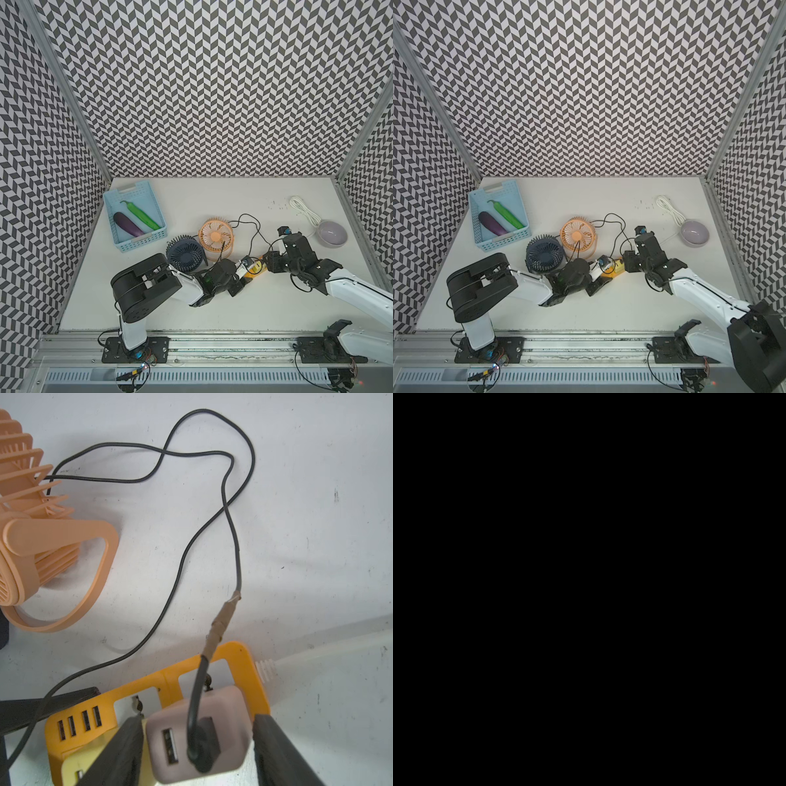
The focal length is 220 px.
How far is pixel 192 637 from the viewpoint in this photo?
174 millimetres

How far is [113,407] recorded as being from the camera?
0.26 metres

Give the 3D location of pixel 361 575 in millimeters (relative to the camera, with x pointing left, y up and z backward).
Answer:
(-114, 8, -163)

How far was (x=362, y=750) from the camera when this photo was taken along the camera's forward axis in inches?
5.49

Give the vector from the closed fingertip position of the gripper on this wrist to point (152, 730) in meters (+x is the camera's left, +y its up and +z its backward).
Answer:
(0.017, -0.004, -0.001)

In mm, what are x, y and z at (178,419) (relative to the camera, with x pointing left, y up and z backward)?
(20, 163, -232)

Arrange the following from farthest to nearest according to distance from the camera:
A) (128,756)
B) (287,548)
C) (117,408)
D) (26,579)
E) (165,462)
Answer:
(117,408), (165,462), (287,548), (26,579), (128,756)

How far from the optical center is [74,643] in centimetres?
19.3

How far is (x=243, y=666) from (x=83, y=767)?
0.12 m

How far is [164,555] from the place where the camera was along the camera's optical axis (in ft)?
0.65

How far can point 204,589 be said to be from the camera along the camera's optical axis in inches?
7.15

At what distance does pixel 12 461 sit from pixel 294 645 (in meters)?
0.22

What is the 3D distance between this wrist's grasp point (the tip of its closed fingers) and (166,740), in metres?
0.01

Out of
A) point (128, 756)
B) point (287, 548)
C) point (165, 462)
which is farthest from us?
point (165, 462)

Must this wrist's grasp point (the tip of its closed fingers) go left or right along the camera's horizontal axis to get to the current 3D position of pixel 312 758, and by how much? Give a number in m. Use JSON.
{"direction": "right", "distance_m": 0.075}

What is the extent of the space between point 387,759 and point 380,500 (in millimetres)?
161

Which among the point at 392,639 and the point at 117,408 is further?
the point at 117,408

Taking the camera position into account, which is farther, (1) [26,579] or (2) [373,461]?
(2) [373,461]

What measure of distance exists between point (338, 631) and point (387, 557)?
59mm

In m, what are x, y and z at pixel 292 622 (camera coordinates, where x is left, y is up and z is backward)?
(-0.068, -0.022, -0.164)

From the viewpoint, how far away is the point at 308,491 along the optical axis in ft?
0.61

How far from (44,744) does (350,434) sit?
35.1cm

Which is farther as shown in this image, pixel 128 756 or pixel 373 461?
pixel 373 461

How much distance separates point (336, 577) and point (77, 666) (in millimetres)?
220

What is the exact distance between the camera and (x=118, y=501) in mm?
222

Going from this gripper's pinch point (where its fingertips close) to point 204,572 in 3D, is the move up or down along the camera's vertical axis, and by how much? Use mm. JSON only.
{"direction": "up", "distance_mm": 67}

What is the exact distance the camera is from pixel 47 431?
0.27 metres
